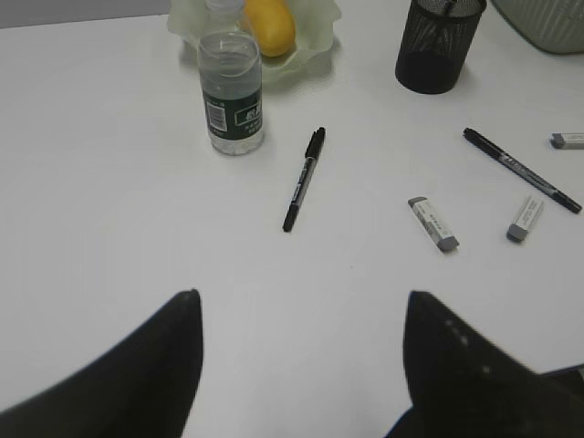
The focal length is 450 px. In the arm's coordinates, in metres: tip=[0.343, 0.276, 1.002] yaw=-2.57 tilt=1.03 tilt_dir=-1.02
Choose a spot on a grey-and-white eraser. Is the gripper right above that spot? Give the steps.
Grey-and-white eraser: pixel (532, 207)
Going straight down, the gripper lands: below the image
Offset right in the image ≈ 0.235 m
Offset up in the image ≈ 0.216 m
Image right, in the arm's axes = (cos(yaw), sin(yaw)) = (cos(-2.57), sin(-2.57)) = (-0.841, -0.541)
Image up, in the arm's axes = (-sin(yaw), cos(yaw)) = (0.541, -0.841)
Move = offset right · image right + offset up · image up = 0.235 · (-0.841, -0.541) + 0.216 · (0.541, -0.841) = (-0.081, -0.309) m
Target = tip + move = (0.343, 0.276) + (-0.081, -0.309) = (0.262, -0.033) m
Distance to move = √((-0.081)² + (-0.309)²) = 0.319 m
Lined up (within 0.02 m)? 0.319 ≥ 0.02, so no
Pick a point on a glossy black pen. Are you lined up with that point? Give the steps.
Glossy black pen: pixel (313, 151)
Going straight down, the gripper lands: below the image
Offset right in the image ≈ 0.026 m
Offset up in the image ≈ 0.285 m
Image right, in the arm's axes = (cos(yaw), sin(yaw)) = (cos(-2.57), sin(-2.57)) = (-0.841, -0.541)
Image up, in the arm's axes = (-sin(yaw), cos(yaw)) = (0.541, -0.841)
Move = offset right · image right + offset up · image up = 0.026 · (-0.841, -0.541) + 0.285 · (0.541, -0.841) = (0.132, -0.254) m
Target = tip + move = (0.343, 0.276) + (0.132, -0.254) = (0.475, 0.022) m
Distance to move = √(0.132² + (-0.254)²) = 0.286 m
Lined up (within 0.02 m)? 0.286 ≥ 0.02, so no
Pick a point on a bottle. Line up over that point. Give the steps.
Bottle: pixel (230, 59)
Going straight down, the gripper lands: below the image
Offset right in the image ≈ -0.054 m
Offset up in the image ≈ 0.291 m
Image right, in the arm's axes = (cos(yaw), sin(yaw)) = (cos(-2.57), sin(-2.57)) = (-0.841, -0.541)
Image up, in the arm's axes = (-sin(yaw), cos(yaw)) = (0.541, -0.841)
Move = offset right · image right + offset up · image up = -0.054 · (-0.841, -0.541) + 0.291 · (0.541, -0.841) = (0.203, -0.216) m
Target = tip + move = (0.343, 0.276) + (0.203, -0.216) = (0.546, 0.060) m
Distance to move = √(0.203² + (-0.216)²) = 0.296 m
Already lined up (within 0.02 m)? 0.296 ≥ 0.02, so no
